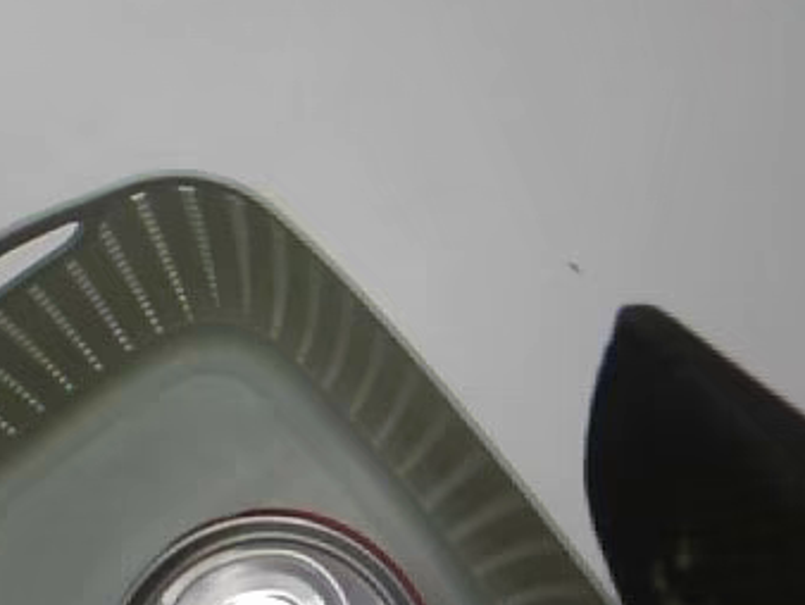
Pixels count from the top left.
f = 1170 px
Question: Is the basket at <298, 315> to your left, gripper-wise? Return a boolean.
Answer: false

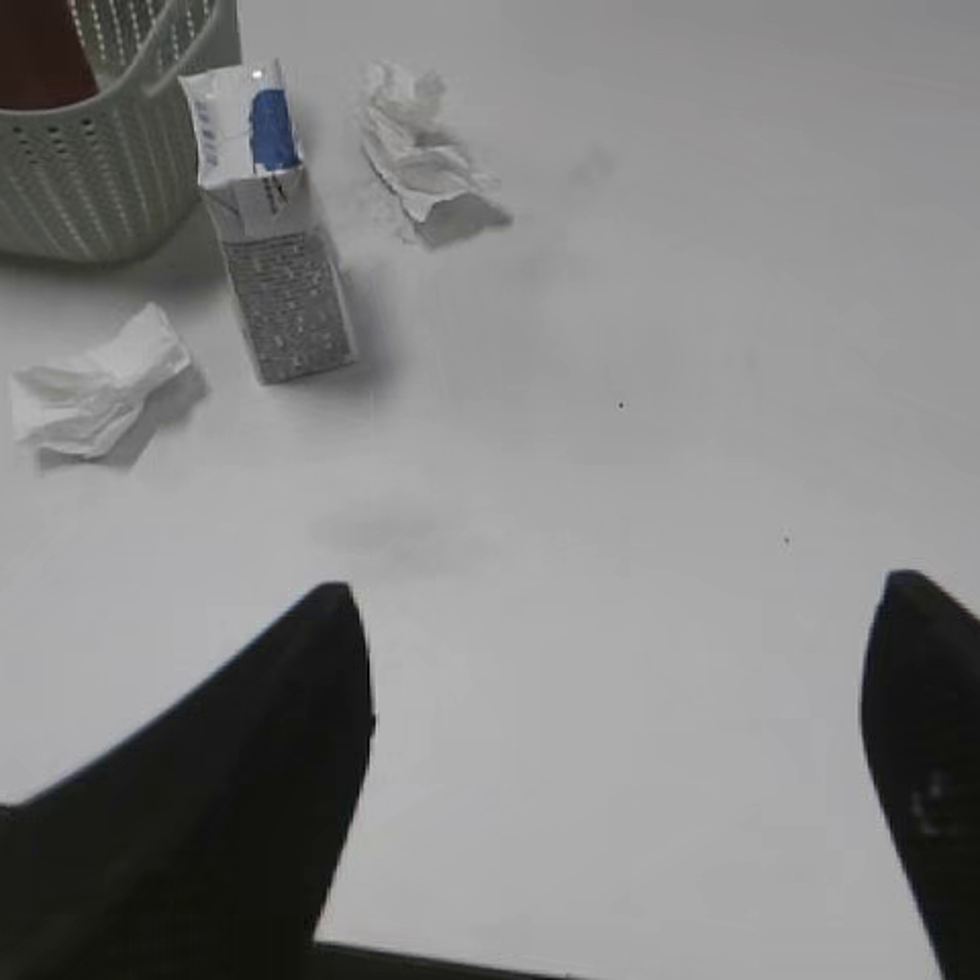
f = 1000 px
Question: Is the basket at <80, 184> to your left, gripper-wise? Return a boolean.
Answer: true

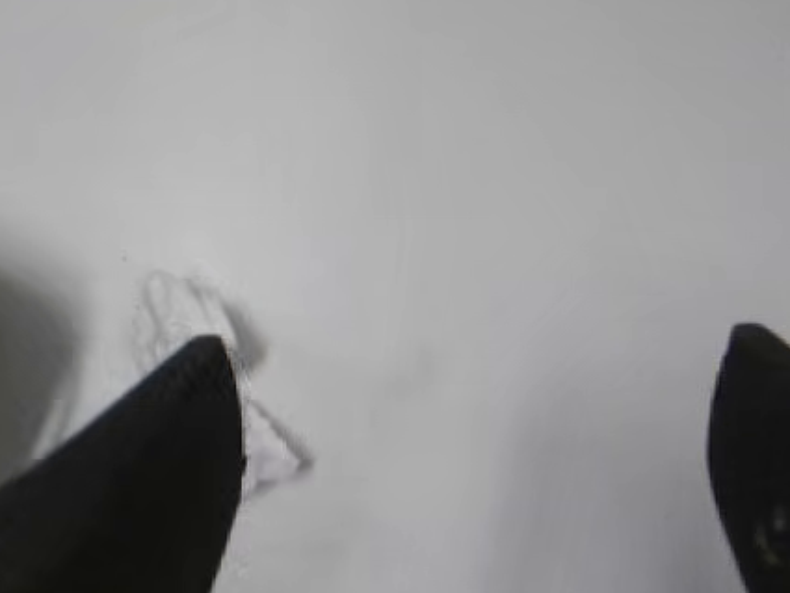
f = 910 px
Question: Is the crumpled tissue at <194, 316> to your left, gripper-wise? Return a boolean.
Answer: true

